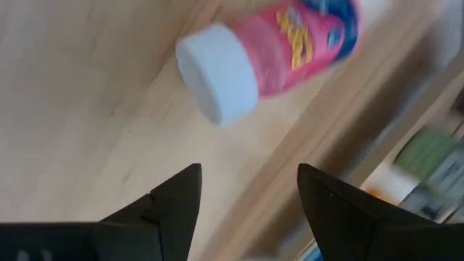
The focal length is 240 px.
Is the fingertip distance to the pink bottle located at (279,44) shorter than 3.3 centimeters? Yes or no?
No
